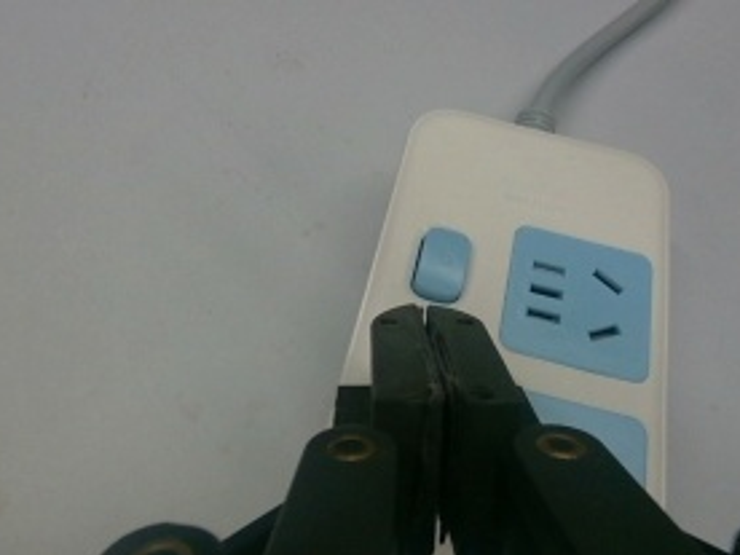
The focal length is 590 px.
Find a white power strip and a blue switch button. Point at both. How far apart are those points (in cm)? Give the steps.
White power strip: pixel (524, 234), depth ≈ 14.0 cm
Blue switch button: pixel (446, 248), depth ≈ 13.5 cm
Gap across the image ≈ 2.0 cm
Depth gap = 14.0 - 13.5 = 0.5 cm
Distance = √(gap across the image² + depth gap²) = √(2.0² + 0.5²) = 2.1 cm
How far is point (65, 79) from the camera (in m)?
0.188
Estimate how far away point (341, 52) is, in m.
0.204
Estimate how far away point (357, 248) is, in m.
0.170
